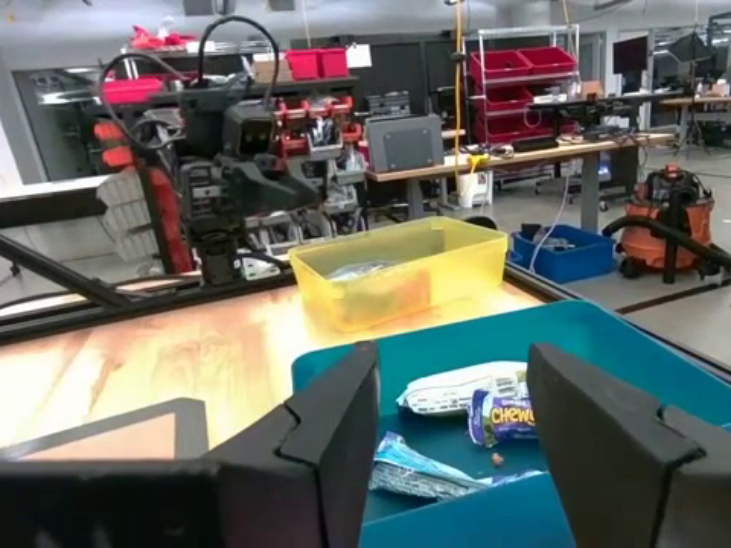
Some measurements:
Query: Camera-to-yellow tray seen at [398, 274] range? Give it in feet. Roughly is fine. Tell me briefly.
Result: 2 ft from the camera.
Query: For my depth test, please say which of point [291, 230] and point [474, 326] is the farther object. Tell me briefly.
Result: That's point [291, 230].
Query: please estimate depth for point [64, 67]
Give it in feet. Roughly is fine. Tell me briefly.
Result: Close to 15 ft.
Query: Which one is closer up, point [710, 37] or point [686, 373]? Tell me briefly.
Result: The closer one is point [686, 373].
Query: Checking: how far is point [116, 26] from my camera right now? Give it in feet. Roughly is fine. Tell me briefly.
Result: 14 ft, roughly.
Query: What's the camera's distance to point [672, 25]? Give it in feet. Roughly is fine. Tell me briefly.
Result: Somewhere near 15 ft.
